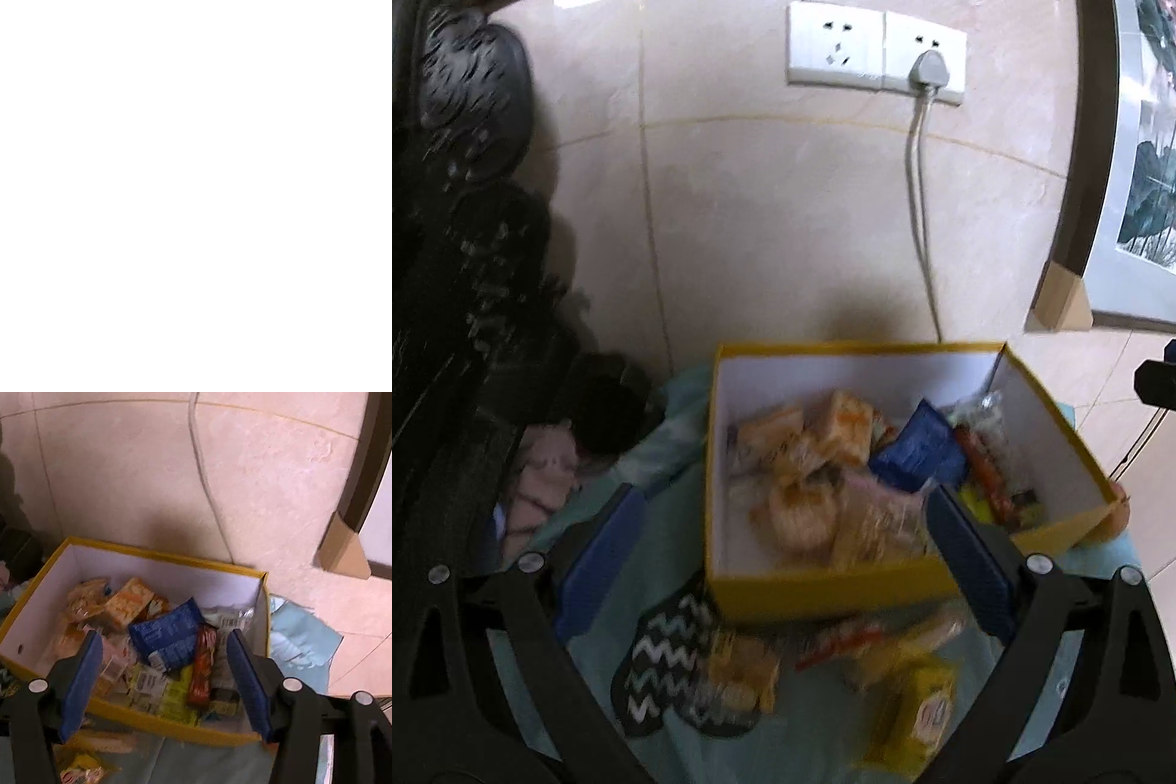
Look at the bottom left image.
> Estimate depth: point (112, 457). Answer in a sentence.
Its depth is about 324 millimetres.
> Give the depth of point (13, 616) relative to the camera. Tell me briefly.
Estimated at 270 millimetres.
> Is the gap between the camera and the red chocolate bar located at (202, 664) smaller than 200 millimetres? Write 1 for yes and 0 for no.
0
